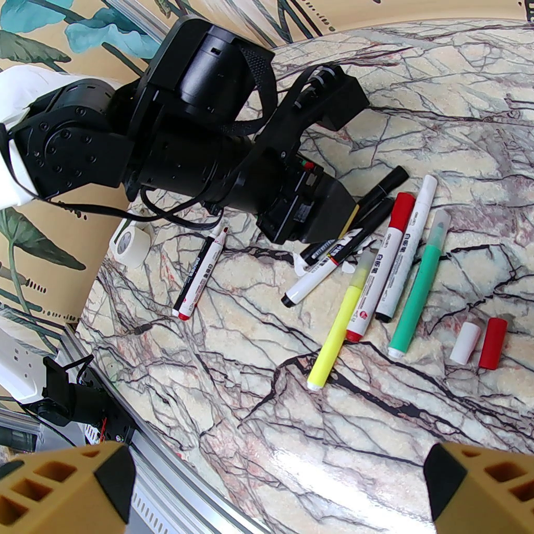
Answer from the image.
Q: What is the depth gap between the gripper fingertips and the loose white cap at pixel 465,342, along the approach direction only? Measure in millimetres.
A: 125 millimetres
Q: Forward distance along the approach axis, fingertips to the yellow pen at pixel 339,333? Measure in millimetres.
A: 184 millimetres
Q: The yellow pen at pixel 339,333, left or right of the fingertips, and how much? Measure in millimetres.
A: right 47 millimetres
Q: What's the remaining forward stroke to the loose red cap at pixel 493,343? Measure in millimetres.
A: 112 millimetres
Q: Relative to the hand, does the loose red cap at pixel 493,343 fall on the left or right?
A: right
Q: What's the remaining forward stroke to the green pen at pixel 423,282? Measure in millimetres.
A: 180 millimetres
Q: Should the hand be moved left or right to match up with the green pen at pixel 423,282?
A: right
